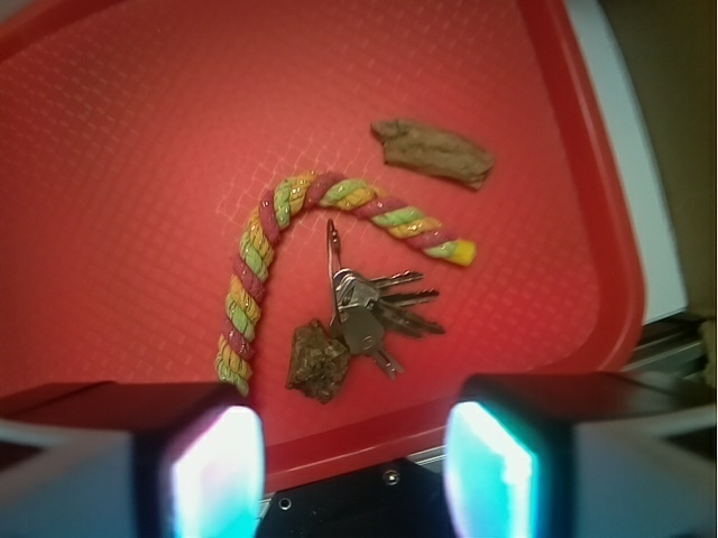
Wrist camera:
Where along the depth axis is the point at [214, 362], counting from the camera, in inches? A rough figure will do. approximately 8 inches
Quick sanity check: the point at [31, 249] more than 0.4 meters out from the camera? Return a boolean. false
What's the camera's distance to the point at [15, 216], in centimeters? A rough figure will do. approximately 19 centimeters
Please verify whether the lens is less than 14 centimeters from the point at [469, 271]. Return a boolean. false
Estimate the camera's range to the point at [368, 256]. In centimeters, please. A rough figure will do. approximately 20 centimeters
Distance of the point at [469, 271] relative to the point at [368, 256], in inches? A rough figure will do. approximately 2 inches
